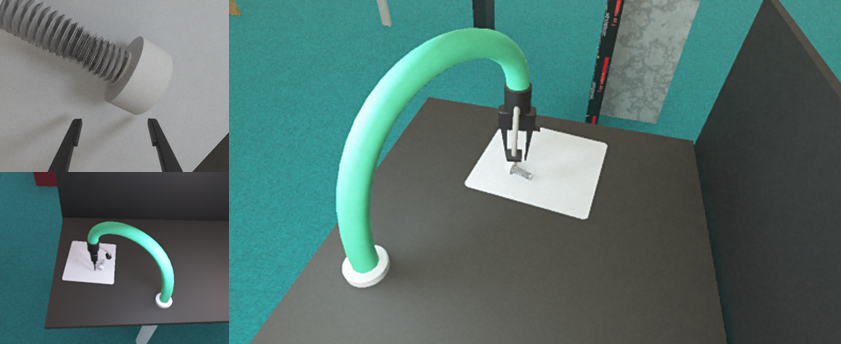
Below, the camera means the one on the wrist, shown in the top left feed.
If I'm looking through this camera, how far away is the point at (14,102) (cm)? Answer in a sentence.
I'd say 12.1 cm.

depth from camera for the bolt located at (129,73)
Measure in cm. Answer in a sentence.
The bolt located at (129,73) sits about 7.2 cm away.

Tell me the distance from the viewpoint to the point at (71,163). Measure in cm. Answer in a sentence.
The camera is 16.0 cm from the point at (71,163).

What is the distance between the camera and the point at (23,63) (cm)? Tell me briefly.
Estimated at 10.4 cm.

